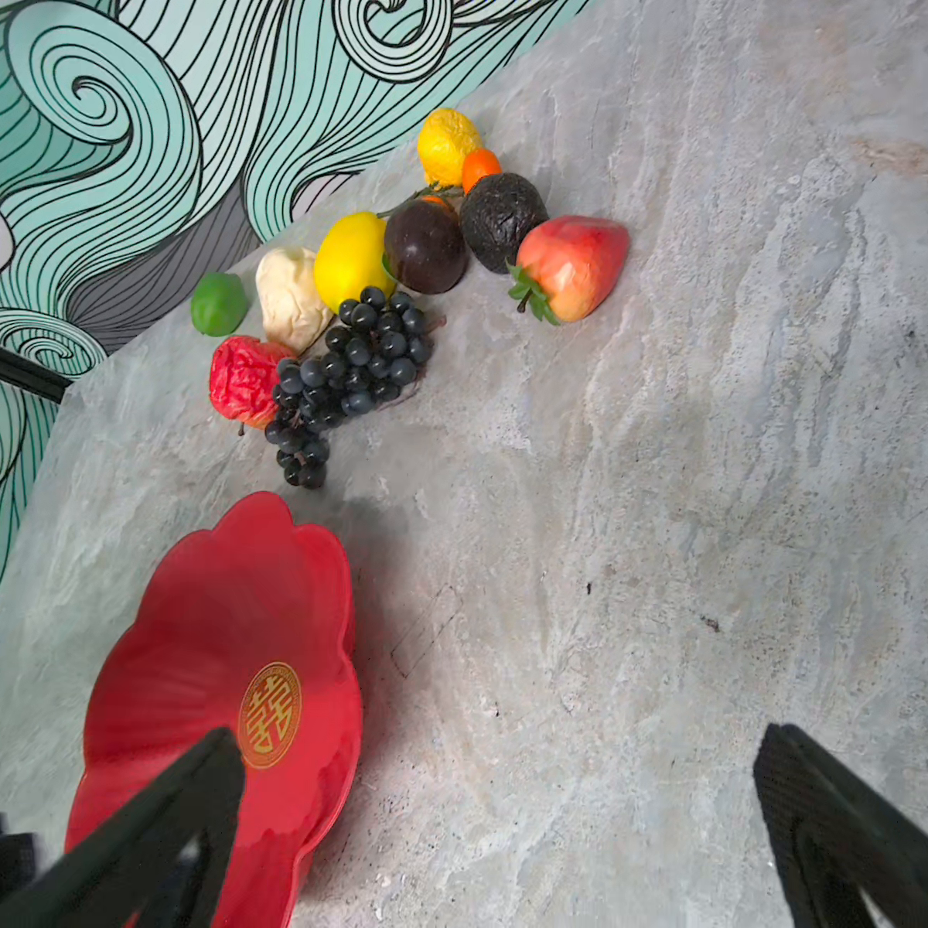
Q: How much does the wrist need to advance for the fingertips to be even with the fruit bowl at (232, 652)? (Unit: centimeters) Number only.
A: 20.8
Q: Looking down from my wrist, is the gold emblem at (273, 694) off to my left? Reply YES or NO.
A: YES
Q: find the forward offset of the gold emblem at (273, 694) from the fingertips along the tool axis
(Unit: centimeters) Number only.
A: 18.1
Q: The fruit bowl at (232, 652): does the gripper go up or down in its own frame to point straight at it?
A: down
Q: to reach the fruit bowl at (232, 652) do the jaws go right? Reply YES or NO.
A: NO
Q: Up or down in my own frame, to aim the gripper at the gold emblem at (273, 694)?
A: down
